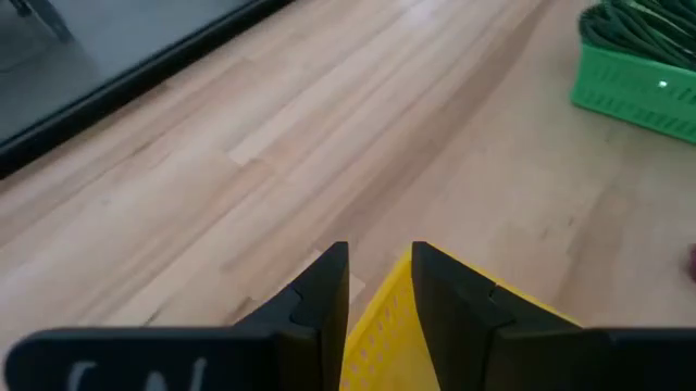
Aiming the tool tip at the green basket located at (642, 82) without moving forward requires 19.8 centimeters right and 4.9 centimeters up.
The estimated depth of the green basket located at (642, 82) from the camera is 24.9 centimeters.
